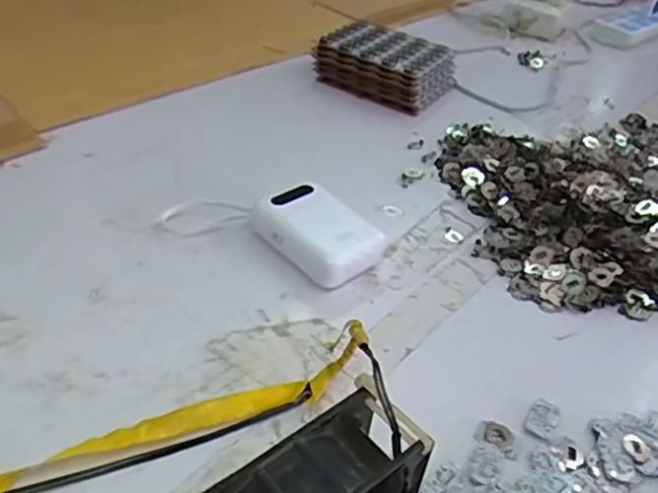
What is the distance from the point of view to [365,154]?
682 mm

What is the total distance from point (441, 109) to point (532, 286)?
1.326 ft

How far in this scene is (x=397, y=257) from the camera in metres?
0.54

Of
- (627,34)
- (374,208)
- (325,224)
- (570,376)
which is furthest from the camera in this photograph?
(627,34)

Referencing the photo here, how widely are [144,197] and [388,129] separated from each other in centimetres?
30.5

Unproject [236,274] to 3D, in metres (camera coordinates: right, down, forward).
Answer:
(-0.076, 0.023, 0.504)

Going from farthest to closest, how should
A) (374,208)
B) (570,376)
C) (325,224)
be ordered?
(374,208), (325,224), (570,376)

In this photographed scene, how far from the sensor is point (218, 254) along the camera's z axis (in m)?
0.52

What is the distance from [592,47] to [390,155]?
53.1cm

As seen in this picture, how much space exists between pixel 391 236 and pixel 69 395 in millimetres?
299

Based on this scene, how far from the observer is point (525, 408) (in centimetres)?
41.9

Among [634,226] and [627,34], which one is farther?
[627,34]

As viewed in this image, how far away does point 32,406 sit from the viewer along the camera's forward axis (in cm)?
39.6

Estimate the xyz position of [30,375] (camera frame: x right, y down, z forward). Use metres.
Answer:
(-0.201, 0.087, 0.414)

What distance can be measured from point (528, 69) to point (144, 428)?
0.78m

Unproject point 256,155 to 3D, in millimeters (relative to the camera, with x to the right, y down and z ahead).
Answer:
(-77, -97, 656)

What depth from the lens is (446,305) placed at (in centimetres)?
49.6

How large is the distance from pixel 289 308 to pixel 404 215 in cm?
16.9

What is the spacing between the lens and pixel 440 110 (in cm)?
85.2

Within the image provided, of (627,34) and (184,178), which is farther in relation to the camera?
(627,34)

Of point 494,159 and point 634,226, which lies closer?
point 634,226

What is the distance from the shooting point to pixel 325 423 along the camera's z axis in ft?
0.86

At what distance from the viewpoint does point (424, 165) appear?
0.66 metres
